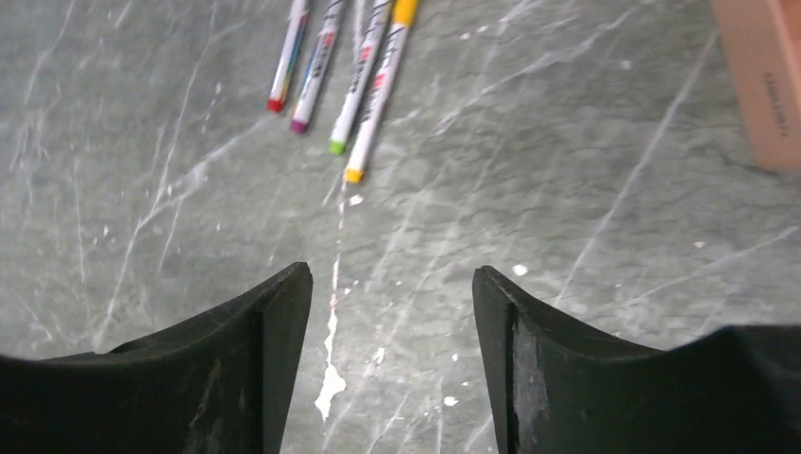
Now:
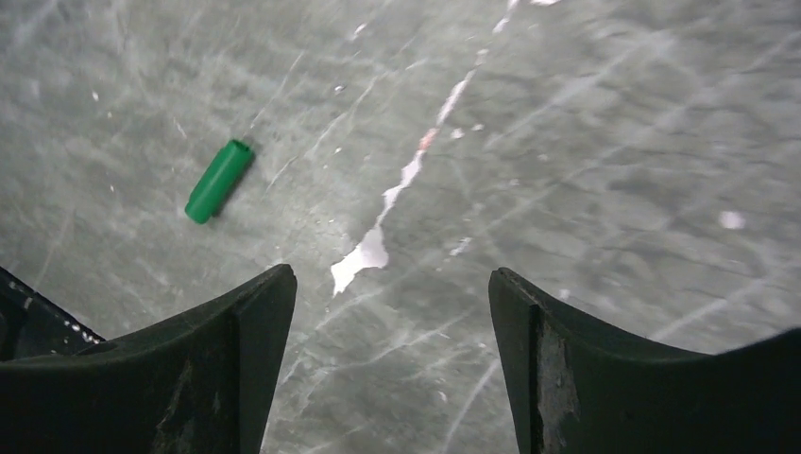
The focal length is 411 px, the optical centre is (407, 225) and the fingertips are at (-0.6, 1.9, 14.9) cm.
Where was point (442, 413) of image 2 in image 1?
out of view
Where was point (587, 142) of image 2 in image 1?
[417, 263]
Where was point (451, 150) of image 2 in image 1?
[348, 302]
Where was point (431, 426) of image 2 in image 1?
out of view
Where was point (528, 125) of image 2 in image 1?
[382, 268]
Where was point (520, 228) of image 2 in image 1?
[409, 328]
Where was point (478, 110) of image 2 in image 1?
[351, 273]
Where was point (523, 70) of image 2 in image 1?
[364, 241]
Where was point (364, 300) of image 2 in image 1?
[342, 416]
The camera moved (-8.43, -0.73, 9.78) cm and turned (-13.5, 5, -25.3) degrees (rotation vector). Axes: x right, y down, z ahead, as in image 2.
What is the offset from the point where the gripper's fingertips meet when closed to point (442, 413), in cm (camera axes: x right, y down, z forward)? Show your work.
In image 1: out of view, so can't triangulate
Depth ≈ 19.5 cm
Right of the camera = (x − centre x) × depth / focal length = (442 − 407) × 19.5 / 411 = 1.7 cm
Down from the camera = (y − centre y) × depth / focal length = (413 − 225) × 19.5 / 411 = 8.9 cm
From the fingertips = (right, down, depth) − fingertips = (1.7, 8.9, 19.5) − (-0.6, 1.9, 14.9) = (2.3, 7.0, 4.6) cm
Between the fingers? no
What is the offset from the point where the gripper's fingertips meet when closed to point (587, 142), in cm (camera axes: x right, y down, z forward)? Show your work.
In image 1: (417, 263)
Lens distortion: small
Without the rotation = (417, 263) rotated by (13.5, -5, 25.3) degrees = (386, 161)
Shift in x = 386 − 587 = -201 px
Pixels from centre = 386 − 407 = -21 px
Depth = (focal length × move right − pixels from centre × move ahead) / shift = (411 × (-8.43) − (-21) × 9.78) / (-201) = (-3464.73 − (-205.38)) / (-201) = -3259.35 / (-201) = 16.2 cm
Right of the camera = (x − centre x) × depth / focal length = (587 − 407) × 16.2 / 411 = 7.1 cm
Down from the camera = (y − centre y) × depth / focal length = (142 − 225) × 16.2 / 411 = -3.3 cm
From the fingertips = (right, down, depth) − fingertips = (7.1, -3.3, 16.2) − (-0.6, 1.9, 14.9) = (7.7, -5.2, 1.3) cm
Between the fingers? no
